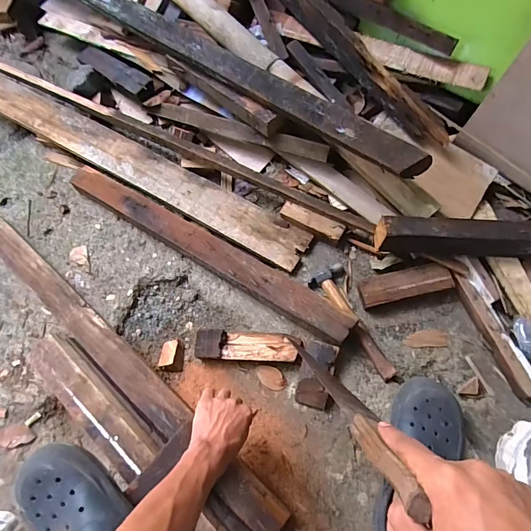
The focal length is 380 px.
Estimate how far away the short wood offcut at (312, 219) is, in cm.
83.2
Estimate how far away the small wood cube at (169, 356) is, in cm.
78.7
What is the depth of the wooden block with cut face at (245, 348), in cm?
76.0
